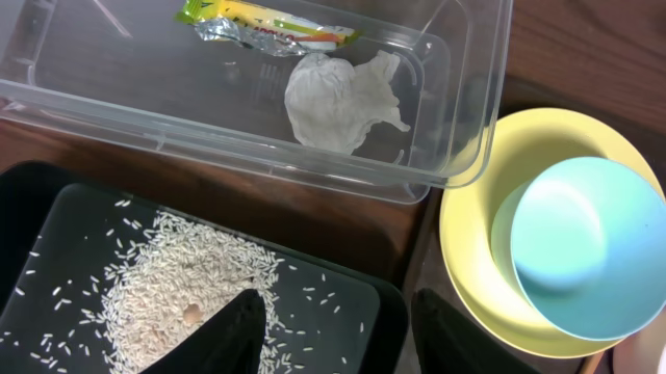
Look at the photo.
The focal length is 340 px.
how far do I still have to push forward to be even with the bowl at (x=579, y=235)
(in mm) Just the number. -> 156
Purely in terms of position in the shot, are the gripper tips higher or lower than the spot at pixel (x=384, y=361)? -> higher
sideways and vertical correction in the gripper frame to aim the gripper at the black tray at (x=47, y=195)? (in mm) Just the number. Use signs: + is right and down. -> -204, 37
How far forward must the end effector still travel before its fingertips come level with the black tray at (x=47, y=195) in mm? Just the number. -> 139
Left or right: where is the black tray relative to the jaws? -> left
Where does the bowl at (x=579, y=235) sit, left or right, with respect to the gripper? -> right
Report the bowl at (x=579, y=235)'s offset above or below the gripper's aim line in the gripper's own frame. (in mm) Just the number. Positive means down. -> 81
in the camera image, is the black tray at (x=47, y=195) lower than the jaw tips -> no
